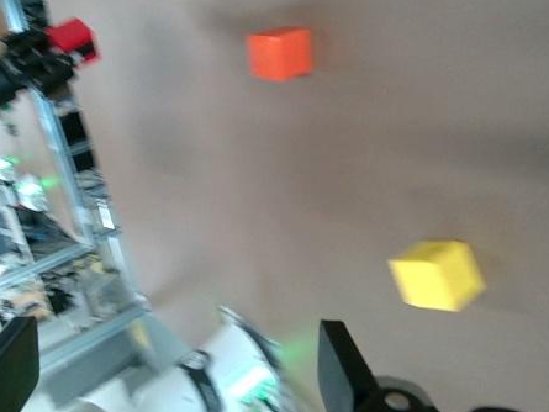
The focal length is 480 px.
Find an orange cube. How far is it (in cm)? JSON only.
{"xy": [280, 52], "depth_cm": 50.9}
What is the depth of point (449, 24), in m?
0.393
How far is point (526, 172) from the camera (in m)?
0.382
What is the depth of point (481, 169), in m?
0.414
